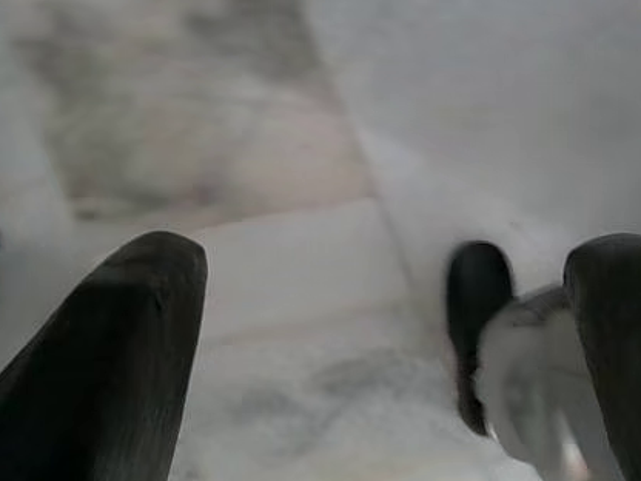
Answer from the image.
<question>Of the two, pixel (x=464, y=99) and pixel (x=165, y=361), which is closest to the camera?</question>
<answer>pixel (x=165, y=361)</answer>
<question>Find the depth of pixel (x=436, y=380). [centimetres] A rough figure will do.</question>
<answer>around 64 cm</answer>
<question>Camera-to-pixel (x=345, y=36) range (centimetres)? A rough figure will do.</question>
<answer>around 65 cm</answer>
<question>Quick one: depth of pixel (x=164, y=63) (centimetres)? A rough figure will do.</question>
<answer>around 66 cm</answer>
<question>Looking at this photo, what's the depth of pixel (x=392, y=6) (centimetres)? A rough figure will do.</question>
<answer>around 64 cm</answer>
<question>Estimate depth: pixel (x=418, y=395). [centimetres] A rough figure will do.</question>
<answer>around 64 cm</answer>
